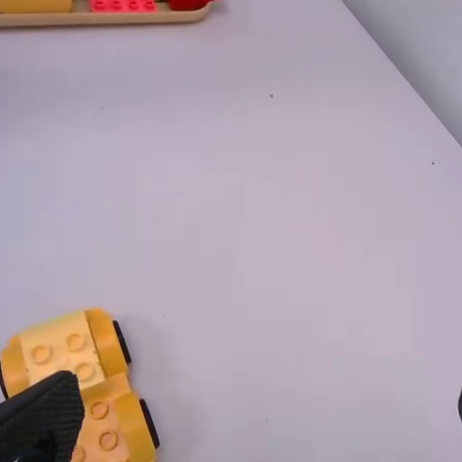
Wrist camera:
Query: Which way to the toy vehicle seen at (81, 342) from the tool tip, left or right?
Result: Confirmed: left.
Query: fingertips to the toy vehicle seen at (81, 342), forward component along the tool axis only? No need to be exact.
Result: Roughly 0.08 m ahead of the tips.
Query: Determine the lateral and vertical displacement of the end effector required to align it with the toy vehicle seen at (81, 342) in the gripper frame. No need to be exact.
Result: It's 0.09 m to the left and 0.06 m down.
